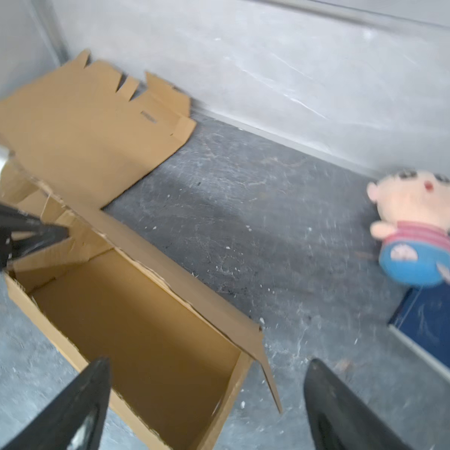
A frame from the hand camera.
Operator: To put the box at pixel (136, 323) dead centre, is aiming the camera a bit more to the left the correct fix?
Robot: yes
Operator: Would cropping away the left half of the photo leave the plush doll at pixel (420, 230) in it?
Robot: yes
